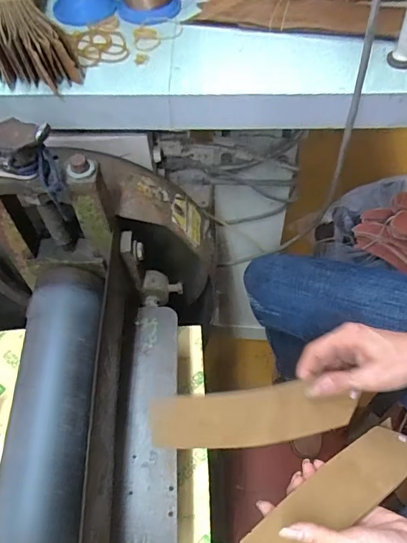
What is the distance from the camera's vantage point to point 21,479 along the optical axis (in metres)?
0.335

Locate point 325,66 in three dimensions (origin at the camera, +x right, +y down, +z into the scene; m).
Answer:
(0.135, -0.216, 0.526)

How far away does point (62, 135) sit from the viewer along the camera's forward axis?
50.6 centimetres

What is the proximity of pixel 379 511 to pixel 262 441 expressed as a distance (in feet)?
0.409

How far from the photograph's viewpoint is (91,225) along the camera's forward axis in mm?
432

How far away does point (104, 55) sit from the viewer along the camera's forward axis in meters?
0.503

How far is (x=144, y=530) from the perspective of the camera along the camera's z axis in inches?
14.28

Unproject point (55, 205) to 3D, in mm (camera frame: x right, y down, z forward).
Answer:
(-133, -54, 416)

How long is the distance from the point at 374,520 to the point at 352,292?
0.280 metres

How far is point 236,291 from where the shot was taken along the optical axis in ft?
3.104

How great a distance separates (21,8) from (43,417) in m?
0.391

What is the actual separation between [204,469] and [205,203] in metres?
0.404

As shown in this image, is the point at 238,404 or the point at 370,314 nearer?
the point at 238,404

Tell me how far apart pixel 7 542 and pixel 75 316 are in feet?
0.662

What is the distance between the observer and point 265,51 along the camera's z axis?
1.744 feet

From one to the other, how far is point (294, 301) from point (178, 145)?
0.249 meters

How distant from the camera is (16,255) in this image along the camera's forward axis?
0.464m

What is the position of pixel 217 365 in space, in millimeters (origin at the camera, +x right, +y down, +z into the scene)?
(37, 251, 1098)

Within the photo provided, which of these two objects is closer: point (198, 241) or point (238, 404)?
point (238, 404)

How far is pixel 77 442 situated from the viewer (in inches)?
14.09
